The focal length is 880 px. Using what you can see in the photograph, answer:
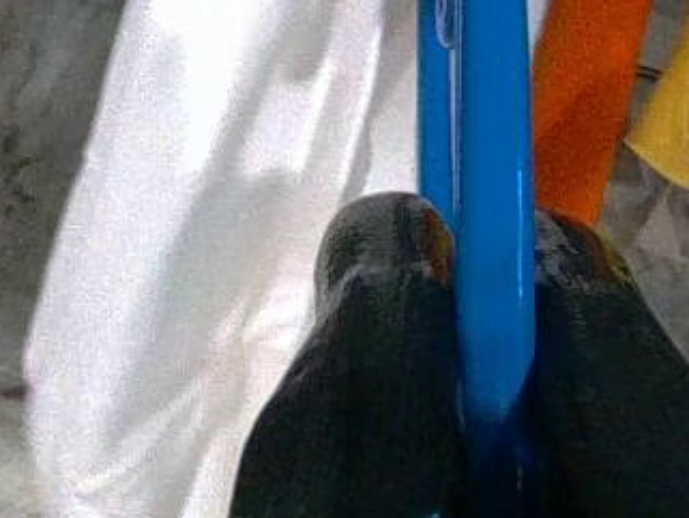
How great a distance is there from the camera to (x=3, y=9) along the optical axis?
1336 millimetres

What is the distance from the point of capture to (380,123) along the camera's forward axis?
0.545 ft

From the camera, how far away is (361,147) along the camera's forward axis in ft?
0.54

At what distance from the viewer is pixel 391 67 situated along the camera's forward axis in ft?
0.53

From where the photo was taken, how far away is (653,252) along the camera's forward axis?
1.20 meters

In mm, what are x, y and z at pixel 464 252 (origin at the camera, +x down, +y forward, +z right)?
(-1, 71, 10)

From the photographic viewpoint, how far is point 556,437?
0.206 ft

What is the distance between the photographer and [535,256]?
75 mm

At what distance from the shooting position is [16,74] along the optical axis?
1.25 meters

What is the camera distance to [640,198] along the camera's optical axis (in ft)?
4.14
